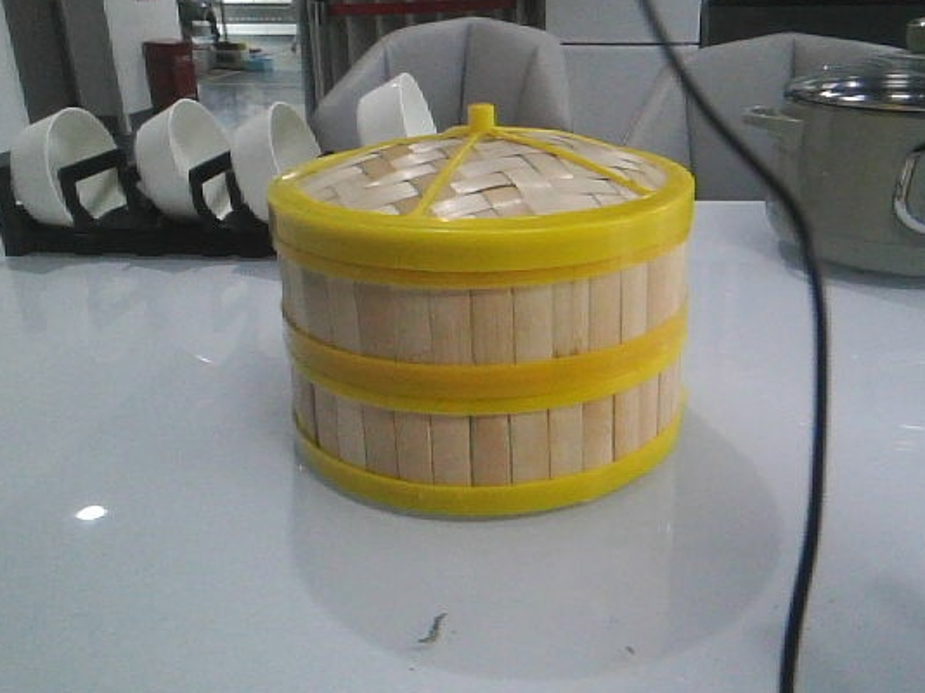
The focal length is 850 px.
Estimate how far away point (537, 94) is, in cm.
147.7
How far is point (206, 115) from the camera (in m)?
0.820
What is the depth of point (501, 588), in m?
0.362
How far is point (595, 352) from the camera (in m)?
0.386
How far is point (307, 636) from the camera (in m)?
0.336
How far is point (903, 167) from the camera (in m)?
0.642
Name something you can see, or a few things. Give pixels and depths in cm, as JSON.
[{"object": "black dish rack", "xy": [109, 213], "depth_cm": 84.9}]
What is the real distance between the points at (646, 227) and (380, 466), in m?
0.166
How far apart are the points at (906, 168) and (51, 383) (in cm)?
61.5
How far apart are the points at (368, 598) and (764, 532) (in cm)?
18.2
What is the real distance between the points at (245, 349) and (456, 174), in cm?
27.1
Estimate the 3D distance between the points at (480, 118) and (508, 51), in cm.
119.4
